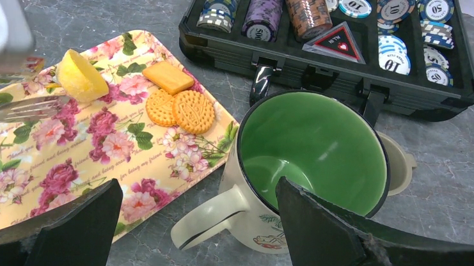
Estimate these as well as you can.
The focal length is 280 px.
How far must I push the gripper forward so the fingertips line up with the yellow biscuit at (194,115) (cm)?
13.2cm

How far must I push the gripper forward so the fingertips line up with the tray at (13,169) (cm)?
7.8cm

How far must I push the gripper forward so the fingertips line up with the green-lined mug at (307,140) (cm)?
7.9cm

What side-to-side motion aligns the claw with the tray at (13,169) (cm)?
18.3cm left

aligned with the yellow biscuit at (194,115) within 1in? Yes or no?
No

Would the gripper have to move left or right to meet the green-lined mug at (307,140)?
Right

